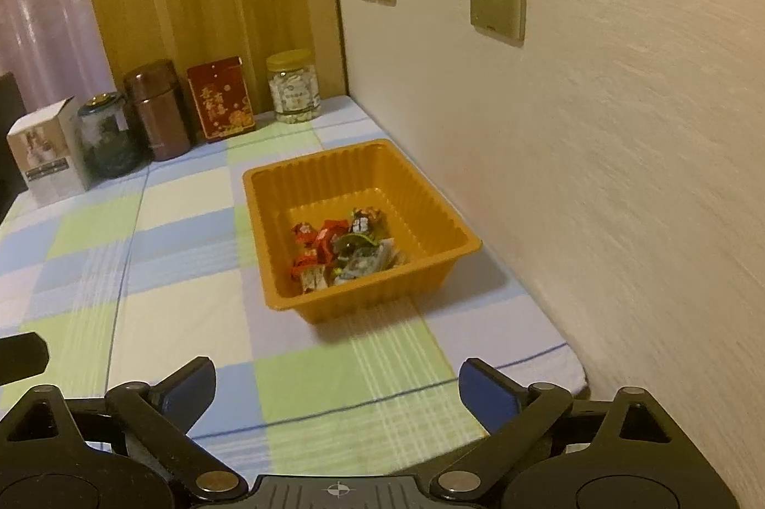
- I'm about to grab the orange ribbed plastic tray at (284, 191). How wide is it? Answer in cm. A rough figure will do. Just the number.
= 22
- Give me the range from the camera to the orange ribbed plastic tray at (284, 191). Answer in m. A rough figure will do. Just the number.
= 0.56
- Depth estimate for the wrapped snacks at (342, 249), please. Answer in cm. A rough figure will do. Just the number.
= 46
